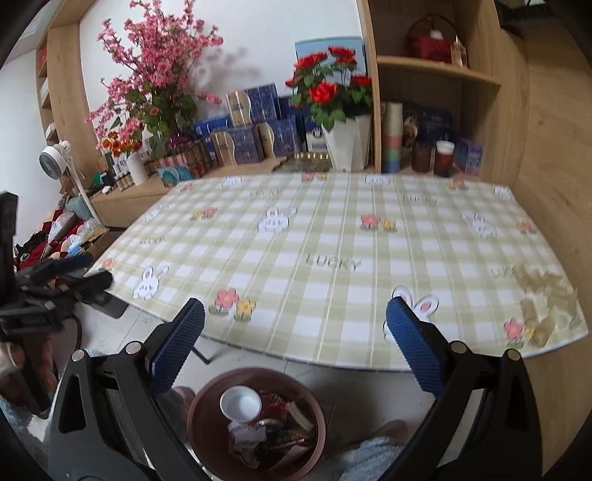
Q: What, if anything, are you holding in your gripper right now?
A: Nothing
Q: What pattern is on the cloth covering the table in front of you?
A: Pale green and white checks with rabbits and flowers
Q: How far apart are the surface at (270,419) and the bin at (207,407) in real space, point to point?
A: 5.3in.
Q: farther from camera: the surface at (359,320) or the bin at (207,407)?
A: The bin at (207,407).
Q: What distance separates the cup at (241,403) from the camera?
A: 15.6in.
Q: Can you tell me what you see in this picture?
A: A table with a checked rabbit-print cover stands in a room with flowers, blue boxes and wooden shelves behind it, and a round brown bin holding rubbish sits on the floor in front.
